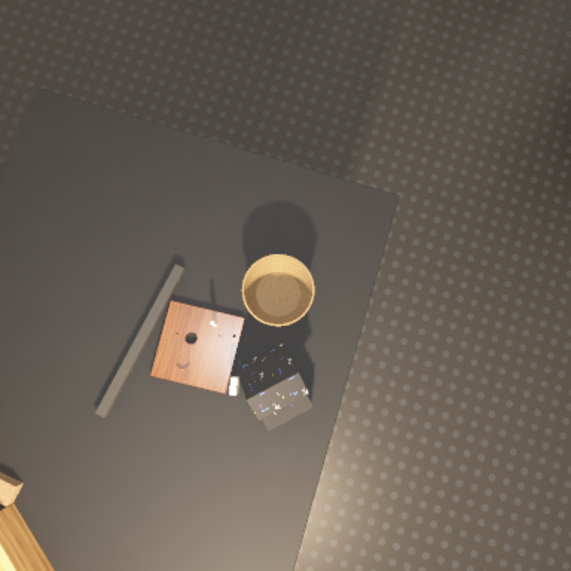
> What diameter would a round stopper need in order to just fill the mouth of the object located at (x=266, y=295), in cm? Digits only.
11.5
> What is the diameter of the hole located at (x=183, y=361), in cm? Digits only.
2.5
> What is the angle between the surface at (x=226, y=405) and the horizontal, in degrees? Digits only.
0
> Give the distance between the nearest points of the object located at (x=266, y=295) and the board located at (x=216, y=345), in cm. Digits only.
2.7
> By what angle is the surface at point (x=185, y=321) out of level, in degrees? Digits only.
0
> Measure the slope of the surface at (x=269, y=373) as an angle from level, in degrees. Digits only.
54
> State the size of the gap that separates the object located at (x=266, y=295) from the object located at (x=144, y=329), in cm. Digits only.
12.0
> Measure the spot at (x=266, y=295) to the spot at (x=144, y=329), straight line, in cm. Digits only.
22.1
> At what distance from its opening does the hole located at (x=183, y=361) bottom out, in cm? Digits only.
0.5
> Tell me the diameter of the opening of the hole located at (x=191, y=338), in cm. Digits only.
2.2
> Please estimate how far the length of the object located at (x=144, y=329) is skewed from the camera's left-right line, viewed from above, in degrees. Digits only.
64
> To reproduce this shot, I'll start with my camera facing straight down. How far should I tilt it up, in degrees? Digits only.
8
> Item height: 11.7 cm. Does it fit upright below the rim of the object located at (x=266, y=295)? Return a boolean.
false
